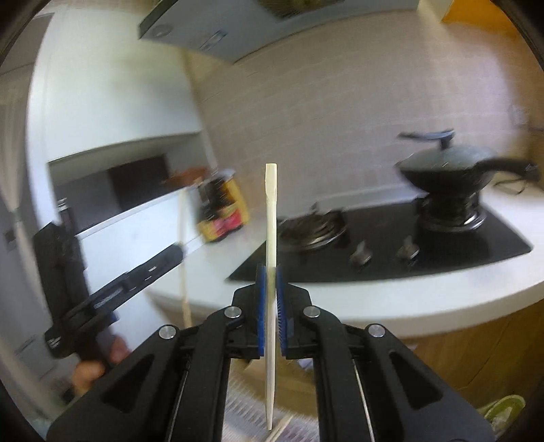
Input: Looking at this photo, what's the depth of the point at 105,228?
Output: 51.7 cm
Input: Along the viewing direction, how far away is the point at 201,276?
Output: 56.3 cm
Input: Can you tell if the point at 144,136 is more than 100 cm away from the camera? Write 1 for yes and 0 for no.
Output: 0
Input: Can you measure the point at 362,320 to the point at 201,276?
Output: 44.8 cm
